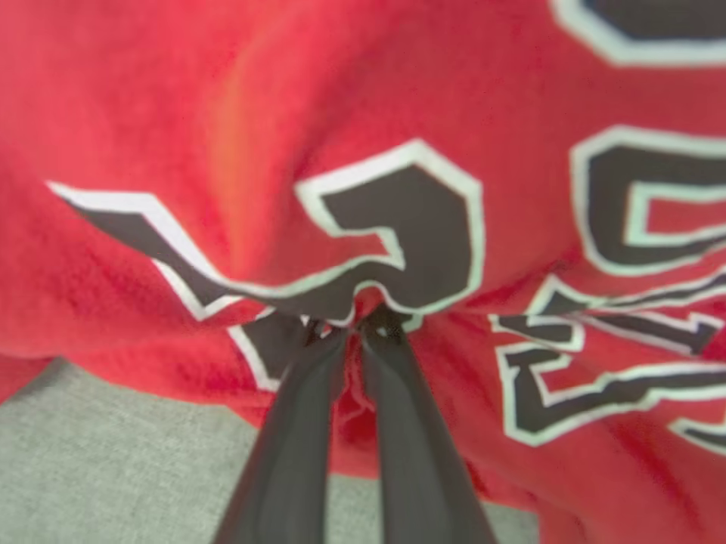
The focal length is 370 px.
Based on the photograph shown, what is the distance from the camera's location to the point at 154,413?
108 mm

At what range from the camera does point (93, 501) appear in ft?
0.360

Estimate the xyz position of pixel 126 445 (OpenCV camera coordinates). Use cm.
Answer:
(-7.2, 5.3, 10.8)

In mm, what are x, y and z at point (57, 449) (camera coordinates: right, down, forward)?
(-95, 55, 108)

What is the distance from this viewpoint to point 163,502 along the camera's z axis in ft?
0.360

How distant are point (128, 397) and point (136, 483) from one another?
0.028 metres

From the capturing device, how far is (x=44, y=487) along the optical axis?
10.9 centimetres

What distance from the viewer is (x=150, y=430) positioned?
108mm

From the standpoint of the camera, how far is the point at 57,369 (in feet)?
0.349

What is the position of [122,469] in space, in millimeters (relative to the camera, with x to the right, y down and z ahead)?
(-74, 61, 109)

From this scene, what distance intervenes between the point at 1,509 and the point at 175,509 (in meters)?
0.060

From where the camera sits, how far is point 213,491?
0.110 metres

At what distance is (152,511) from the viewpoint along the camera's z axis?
110 millimetres

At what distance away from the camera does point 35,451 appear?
10.8 centimetres
